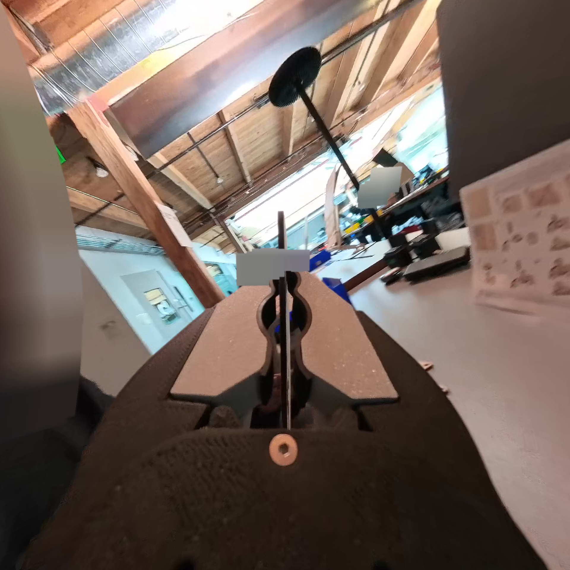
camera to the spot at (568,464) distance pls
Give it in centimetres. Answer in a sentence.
The depth of the spot at (568,464) is 15.1 centimetres.

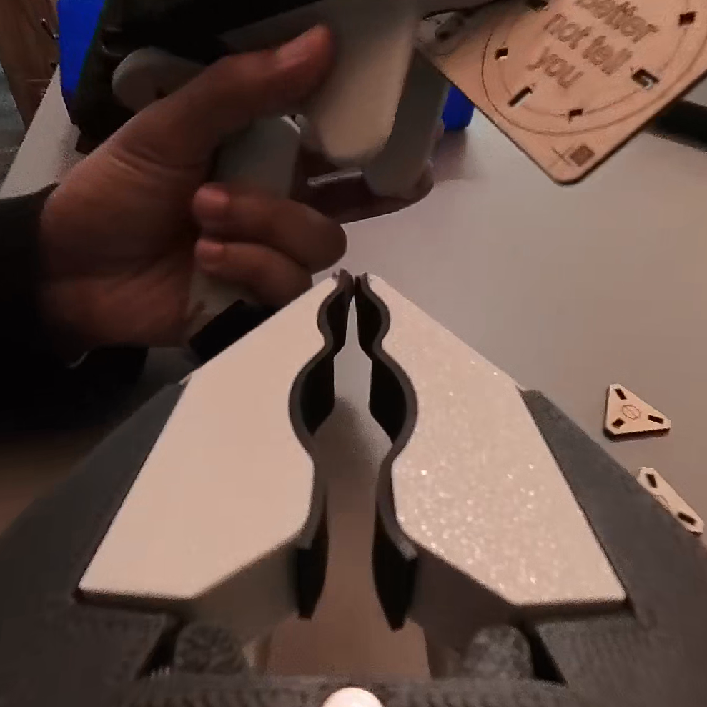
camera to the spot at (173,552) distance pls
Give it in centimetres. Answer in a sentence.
The depth of the spot at (173,552) is 7.0 centimetres.

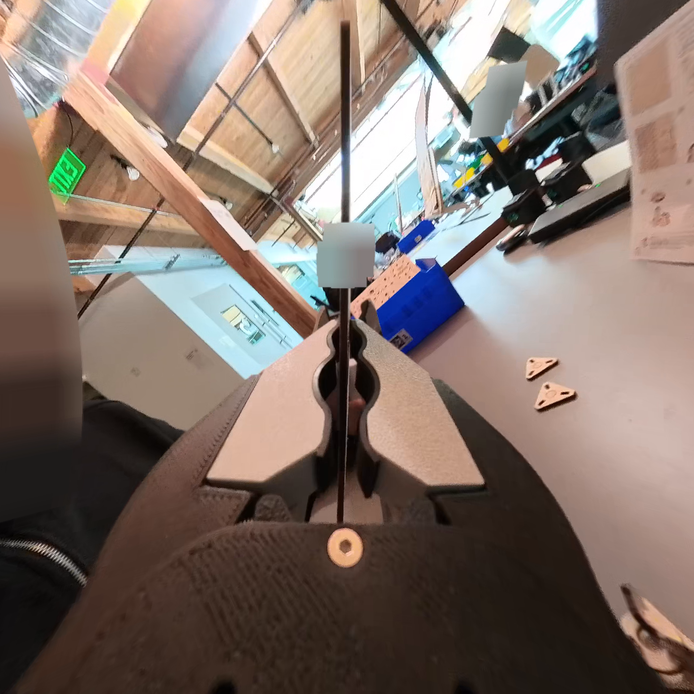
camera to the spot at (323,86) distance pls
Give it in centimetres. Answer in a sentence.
The depth of the spot at (323,86) is 471.8 centimetres.

